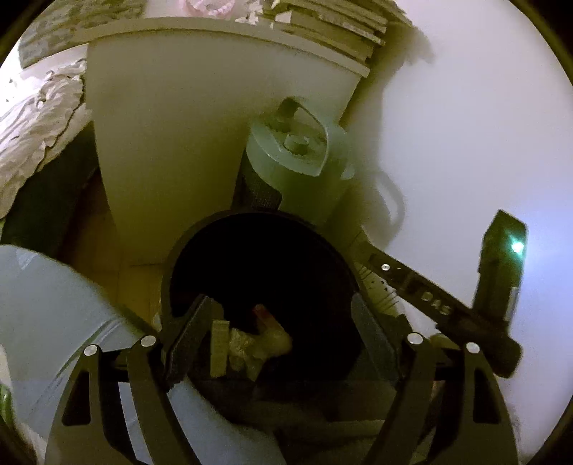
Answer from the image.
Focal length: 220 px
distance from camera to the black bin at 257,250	38.8 cm
